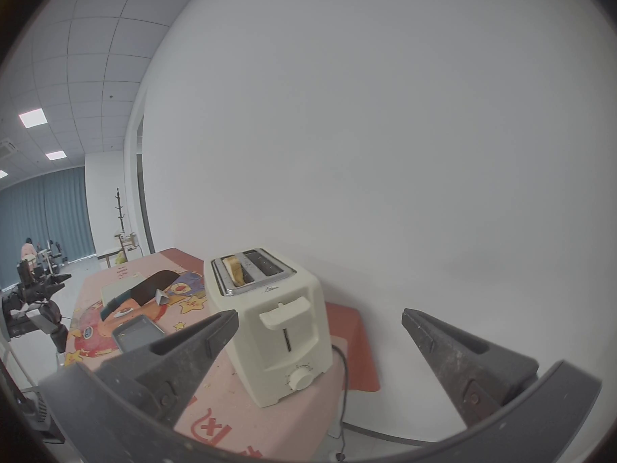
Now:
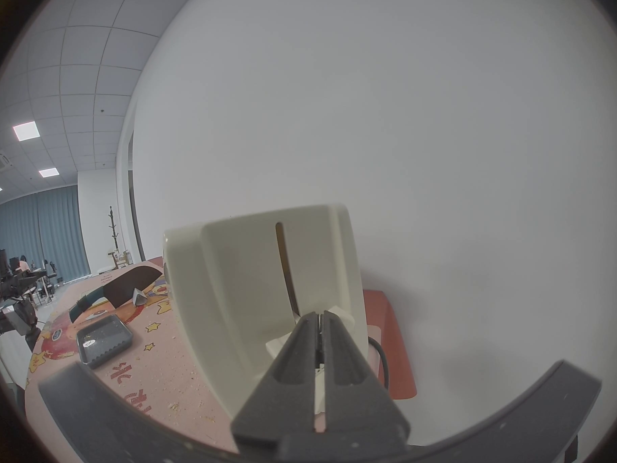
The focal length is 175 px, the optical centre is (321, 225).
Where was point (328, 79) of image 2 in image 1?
[327, 129]
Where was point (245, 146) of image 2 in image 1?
[252, 175]
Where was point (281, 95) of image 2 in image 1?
[284, 135]
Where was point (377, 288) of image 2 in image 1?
[352, 306]
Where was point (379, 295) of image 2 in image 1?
[353, 311]
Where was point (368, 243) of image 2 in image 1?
[348, 273]
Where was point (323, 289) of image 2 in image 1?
[302, 328]
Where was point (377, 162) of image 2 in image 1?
[360, 215]
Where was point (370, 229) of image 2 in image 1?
[350, 264]
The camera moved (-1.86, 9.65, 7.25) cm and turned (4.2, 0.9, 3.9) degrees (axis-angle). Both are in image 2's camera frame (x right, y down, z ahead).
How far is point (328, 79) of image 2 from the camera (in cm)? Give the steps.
Match in image 1: (327, 129)
Lens distortion: too large to triangulate
Estimated depth ~ 25.6 cm
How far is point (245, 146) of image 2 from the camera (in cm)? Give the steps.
Match in image 1: (252, 175)
Lens distortion: too large to triangulate
Estimated depth ~ 36.9 cm
